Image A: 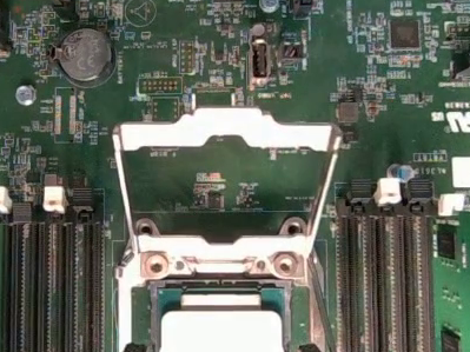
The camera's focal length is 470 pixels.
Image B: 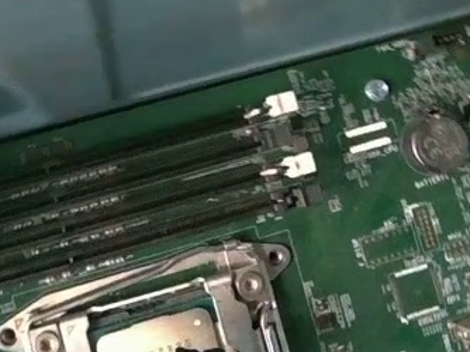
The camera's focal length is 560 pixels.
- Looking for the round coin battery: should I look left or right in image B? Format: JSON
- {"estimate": "right"}
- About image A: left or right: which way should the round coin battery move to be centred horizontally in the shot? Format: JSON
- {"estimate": "right"}
